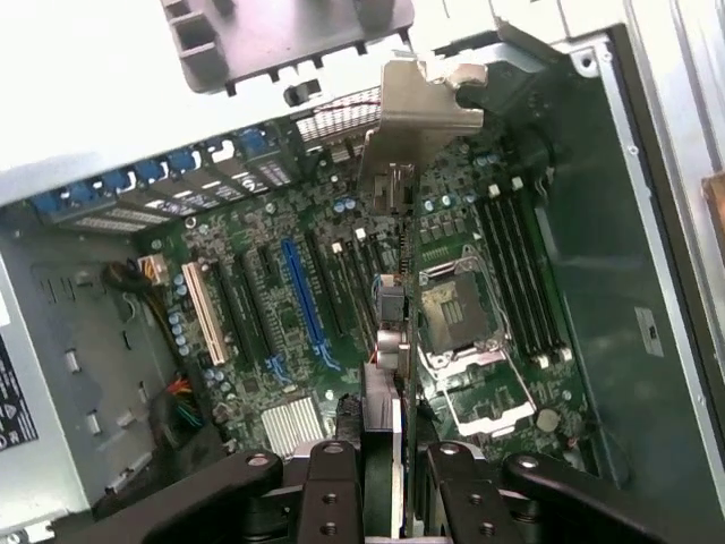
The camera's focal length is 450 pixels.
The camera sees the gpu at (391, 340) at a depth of 15 cm.
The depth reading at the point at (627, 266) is 26 cm.
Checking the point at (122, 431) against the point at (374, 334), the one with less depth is the point at (122, 431).
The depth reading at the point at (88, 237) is 31 cm.
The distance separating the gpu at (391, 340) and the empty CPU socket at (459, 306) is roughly 24 cm.
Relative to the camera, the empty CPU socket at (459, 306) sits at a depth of 38 cm.
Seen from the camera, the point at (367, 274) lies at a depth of 38 cm.
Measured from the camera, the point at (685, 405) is 24 cm away.
